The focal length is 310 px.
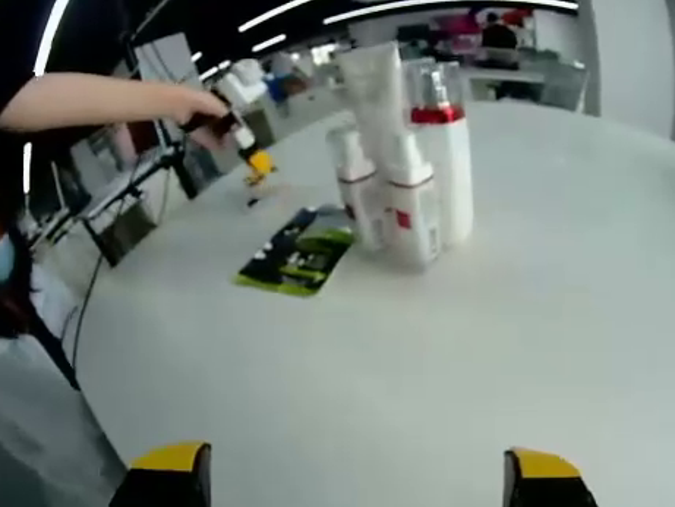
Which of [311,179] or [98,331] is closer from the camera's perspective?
[98,331]

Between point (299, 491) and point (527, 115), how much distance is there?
2.974 ft

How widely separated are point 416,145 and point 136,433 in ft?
1.038

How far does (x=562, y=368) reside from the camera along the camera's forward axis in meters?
0.148

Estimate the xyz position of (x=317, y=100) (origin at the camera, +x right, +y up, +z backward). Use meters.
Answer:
(-0.186, 1.390, -2.552)

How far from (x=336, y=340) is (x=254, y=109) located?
320.6 centimetres

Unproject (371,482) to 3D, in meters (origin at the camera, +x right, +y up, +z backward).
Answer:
(0.018, -0.119, -0.130)

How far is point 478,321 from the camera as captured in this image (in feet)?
0.652

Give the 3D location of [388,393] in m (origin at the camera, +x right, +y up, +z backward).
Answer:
(0.031, -0.084, -0.173)

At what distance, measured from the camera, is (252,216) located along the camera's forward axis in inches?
18.09

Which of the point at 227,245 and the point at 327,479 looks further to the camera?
the point at 227,245

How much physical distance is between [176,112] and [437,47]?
3746 millimetres

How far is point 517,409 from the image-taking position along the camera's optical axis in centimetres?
13.9

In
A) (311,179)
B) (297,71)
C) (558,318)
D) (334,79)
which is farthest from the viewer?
(297,71)

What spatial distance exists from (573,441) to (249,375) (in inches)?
8.79

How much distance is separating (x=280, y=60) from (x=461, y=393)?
3.868 meters

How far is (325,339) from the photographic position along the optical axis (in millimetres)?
223

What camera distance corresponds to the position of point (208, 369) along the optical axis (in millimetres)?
228

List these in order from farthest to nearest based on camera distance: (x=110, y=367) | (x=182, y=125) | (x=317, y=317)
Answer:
(x=182, y=125), (x=110, y=367), (x=317, y=317)

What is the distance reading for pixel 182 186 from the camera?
0.854 m

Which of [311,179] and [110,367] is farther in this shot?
[311,179]

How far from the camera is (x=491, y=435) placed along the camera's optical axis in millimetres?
132

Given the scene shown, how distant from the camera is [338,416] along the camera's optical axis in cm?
16.8
